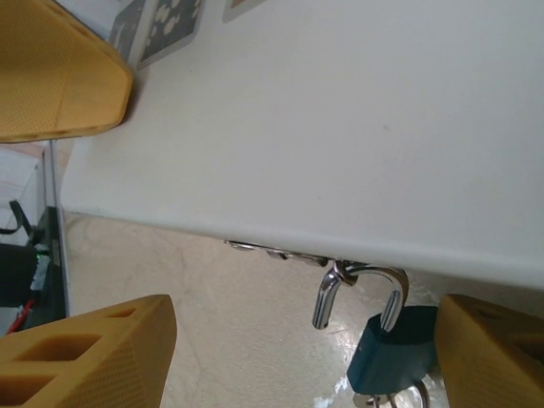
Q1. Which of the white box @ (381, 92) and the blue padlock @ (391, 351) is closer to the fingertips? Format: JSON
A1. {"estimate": "blue padlock"}

